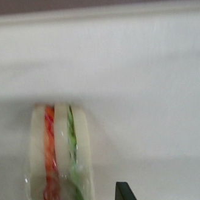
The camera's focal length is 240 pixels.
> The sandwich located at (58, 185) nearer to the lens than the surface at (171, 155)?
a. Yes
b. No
a
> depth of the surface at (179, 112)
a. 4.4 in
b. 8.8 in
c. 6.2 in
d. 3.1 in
b
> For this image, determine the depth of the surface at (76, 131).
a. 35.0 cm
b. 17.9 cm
b
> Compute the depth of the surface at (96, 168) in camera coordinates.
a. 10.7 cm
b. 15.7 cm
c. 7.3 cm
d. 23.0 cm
d
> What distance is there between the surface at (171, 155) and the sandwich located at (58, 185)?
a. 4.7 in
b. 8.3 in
a
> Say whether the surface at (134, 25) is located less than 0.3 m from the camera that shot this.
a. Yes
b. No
a
